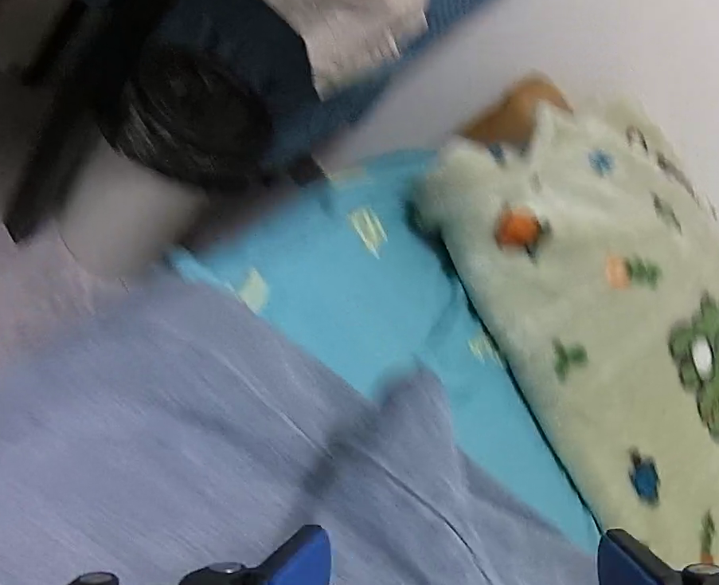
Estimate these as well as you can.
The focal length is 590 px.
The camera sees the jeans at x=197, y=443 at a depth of 266 millimeters.
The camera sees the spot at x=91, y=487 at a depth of 217 millimeters.
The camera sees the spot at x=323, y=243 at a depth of 477 millimeters.
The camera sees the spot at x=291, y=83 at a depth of 764 millimeters.
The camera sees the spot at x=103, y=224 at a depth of 719 millimeters.
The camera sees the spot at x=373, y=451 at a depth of 266 millimeters.
